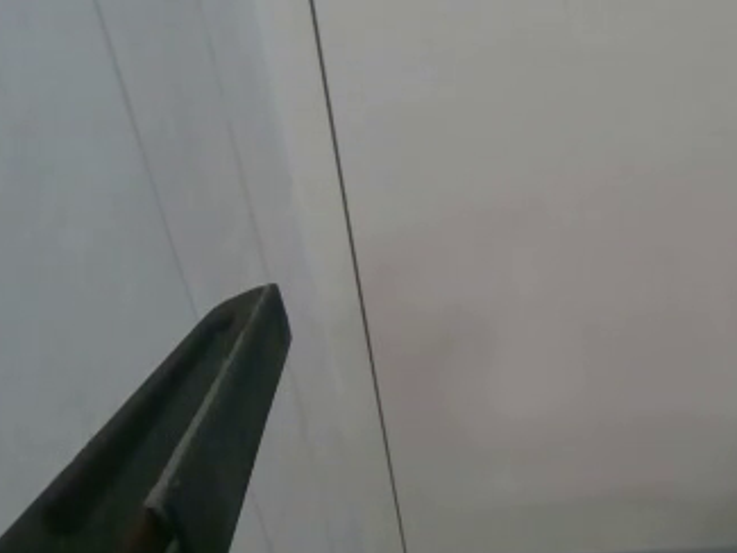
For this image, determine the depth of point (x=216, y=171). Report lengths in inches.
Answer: About 15.7 in
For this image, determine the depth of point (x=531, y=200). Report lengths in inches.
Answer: About 21.2 in
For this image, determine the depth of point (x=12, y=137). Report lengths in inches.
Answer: About 9.8 in
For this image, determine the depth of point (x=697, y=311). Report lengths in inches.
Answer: About 22.5 in
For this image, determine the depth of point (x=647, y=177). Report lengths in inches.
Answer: About 20.5 in
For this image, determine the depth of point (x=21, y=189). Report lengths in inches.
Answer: About 9.8 in
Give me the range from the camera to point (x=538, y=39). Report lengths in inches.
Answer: About 19.0 in
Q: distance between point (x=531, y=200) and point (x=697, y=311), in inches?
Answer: About 6.8 in
